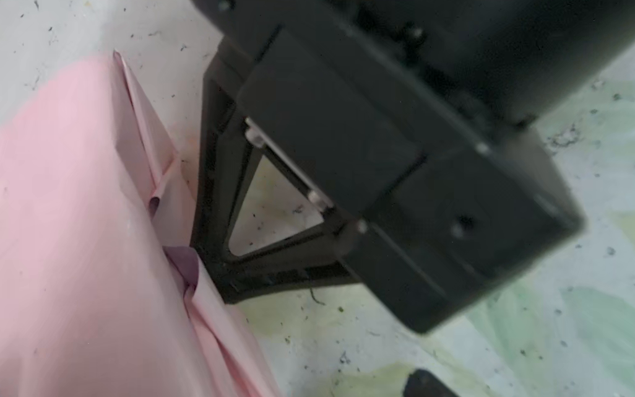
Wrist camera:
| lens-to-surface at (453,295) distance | 7.1 centimeters |
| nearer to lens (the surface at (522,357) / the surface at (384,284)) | The surface at (384,284) |
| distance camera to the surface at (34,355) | 10.2 centimeters |
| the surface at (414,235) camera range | 6.9 centimeters |
